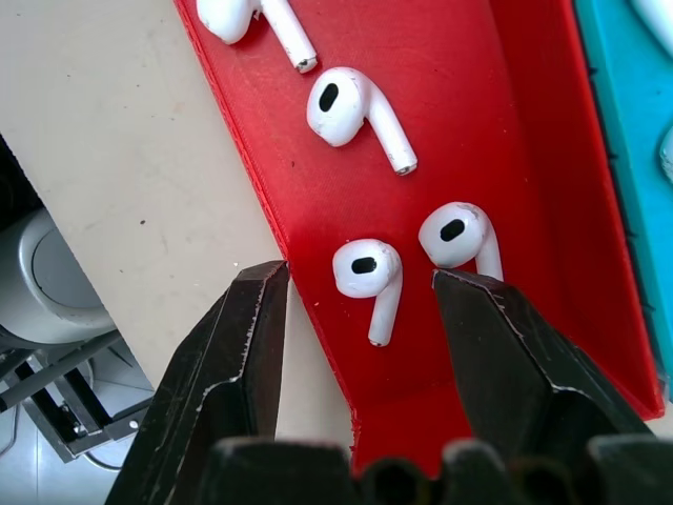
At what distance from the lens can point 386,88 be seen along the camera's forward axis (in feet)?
0.341

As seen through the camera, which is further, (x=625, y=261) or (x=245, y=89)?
(x=245, y=89)

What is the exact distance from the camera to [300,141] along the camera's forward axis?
10.9cm

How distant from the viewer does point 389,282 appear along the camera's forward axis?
0.353ft

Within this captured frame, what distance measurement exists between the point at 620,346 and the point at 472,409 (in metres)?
0.039

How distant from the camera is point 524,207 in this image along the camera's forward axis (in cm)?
10.8

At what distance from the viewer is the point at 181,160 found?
0.115m

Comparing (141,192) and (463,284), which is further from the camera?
(141,192)

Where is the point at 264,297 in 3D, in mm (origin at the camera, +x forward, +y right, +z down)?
(79, -13, 9)

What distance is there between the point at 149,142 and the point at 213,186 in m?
0.022

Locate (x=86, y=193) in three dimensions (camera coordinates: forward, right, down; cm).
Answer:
(12.0, -7.2, -1.7)

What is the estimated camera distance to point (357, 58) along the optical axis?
4.04 inches

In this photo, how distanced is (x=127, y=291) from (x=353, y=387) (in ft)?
0.243

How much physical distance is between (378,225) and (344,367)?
0.139ft

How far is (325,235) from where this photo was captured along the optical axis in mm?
113

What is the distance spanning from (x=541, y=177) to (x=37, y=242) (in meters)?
0.279

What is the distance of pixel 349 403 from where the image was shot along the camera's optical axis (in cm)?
12.2

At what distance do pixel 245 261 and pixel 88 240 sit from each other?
0.048m

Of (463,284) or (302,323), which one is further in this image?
(302,323)

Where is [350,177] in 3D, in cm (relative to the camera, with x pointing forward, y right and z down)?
(11.0, 0.5, -2.0)

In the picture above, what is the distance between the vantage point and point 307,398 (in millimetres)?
124
